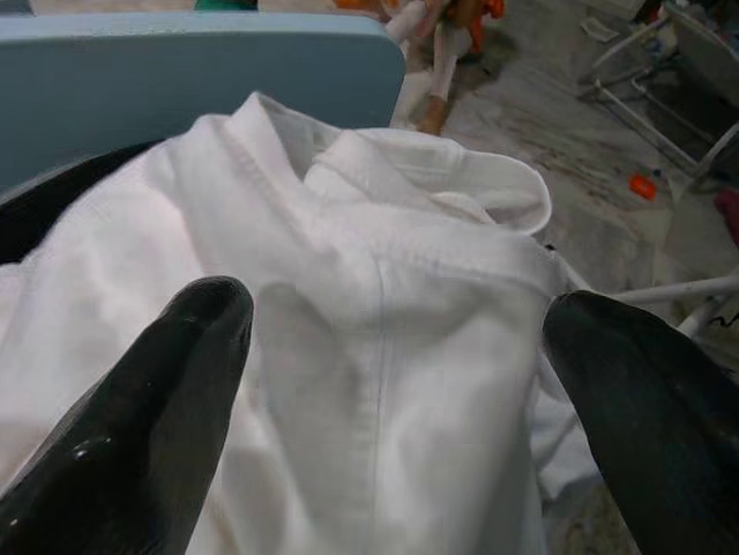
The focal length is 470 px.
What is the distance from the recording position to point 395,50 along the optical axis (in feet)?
1.027

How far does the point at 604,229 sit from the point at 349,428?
1.078 m

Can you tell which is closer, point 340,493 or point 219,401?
point 219,401

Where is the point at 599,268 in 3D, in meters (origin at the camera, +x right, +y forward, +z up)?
(0.499, 0.999, 0.022)

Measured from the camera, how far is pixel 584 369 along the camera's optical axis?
0.088 m

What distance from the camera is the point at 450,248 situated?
13.8 centimetres

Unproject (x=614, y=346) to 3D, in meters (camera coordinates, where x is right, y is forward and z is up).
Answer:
(0.042, 0.079, -0.011)

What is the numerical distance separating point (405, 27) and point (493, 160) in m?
0.977

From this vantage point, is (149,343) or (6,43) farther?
(6,43)

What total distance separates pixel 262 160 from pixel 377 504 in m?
0.118

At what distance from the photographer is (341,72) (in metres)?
0.306

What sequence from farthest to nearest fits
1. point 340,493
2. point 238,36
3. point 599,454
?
point 238,36
point 340,493
point 599,454

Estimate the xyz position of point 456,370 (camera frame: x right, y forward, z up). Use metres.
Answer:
(0.025, 0.133, -0.026)

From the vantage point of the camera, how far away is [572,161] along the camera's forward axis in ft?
3.712

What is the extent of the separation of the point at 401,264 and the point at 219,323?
6.6cm

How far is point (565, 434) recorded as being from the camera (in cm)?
20.6

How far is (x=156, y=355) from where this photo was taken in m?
0.069

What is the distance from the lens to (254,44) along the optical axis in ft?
0.878

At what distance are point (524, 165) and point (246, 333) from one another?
17.6 centimetres

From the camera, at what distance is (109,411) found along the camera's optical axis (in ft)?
0.196

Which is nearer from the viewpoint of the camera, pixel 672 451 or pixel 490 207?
pixel 672 451

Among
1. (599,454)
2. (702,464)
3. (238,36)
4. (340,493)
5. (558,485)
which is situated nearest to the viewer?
(702,464)

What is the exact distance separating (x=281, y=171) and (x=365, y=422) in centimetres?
8.9
